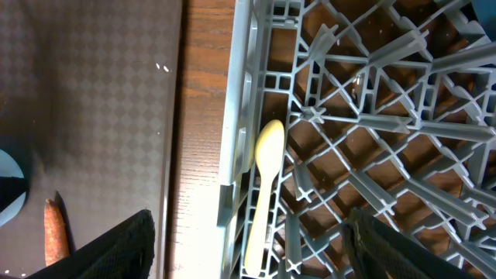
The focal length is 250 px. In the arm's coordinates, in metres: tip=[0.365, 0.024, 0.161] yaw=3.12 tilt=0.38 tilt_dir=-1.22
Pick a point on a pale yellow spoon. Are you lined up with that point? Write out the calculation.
Pale yellow spoon: at (269, 148)
Where the gripper would land: (267, 166)
Gap right in the image ~ 0.002 m
Gap up in the image ~ 0.017 m
Image right, in the arm's axes = (cos(yaw), sin(yaw)) = (cos(3.12), sin(3.12)) = (-1.000, 0.022)
Image up, in the arm's axes = (-sin(yaw), cos(yaw)) = (-0.022, -1.000)
Move = gap right * image right + gap up * image up = 0.002 * (-1.000, 0.022) + 0.017 * (-0.022, -1.000) = (-0.002, -0.017) m
Goal = tip + move = (0.365, 0.024) + (-0.002, -0.017) = (0.363, 0.007) m
Length of the move = sqrt((-0.002)**2 + (-0.017)**2) = 0.017 m
Lined up (within 0.02 m)? 0.017 < 0.02, so yes
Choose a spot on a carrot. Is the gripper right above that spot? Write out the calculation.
Carrot: at (56, 237)
Where the gripper would land: (267, 166)
Gap right in the image ~ -0.250 m
Gap up in the image ~ -0.100 m
Image right, in the arm's axes = (cos(yaw), sin(yaw)) = (cos(3.12), sin(3.12)) = (-1.000, 0.022)
Image up, in the arm's axes = (-sin(yaw), cos(yaw)) = (-0.022, -1.000)
Move = gap right * image right + gap up * image up = -0.250 * (-1.000, 0.022) + (-0.100) * (-0.022, -1.000) = (0.252, 0.095) m
Goal = tip + move = (0.365, 0.024) + (0.252, 0.095) = (0.617, 0.119) m
Length of the move = sqrt(0.252**2 + 0.095**2) = 0.269 m
Lined up (within 0.02 m)? 0.269 >= 0.02, so no
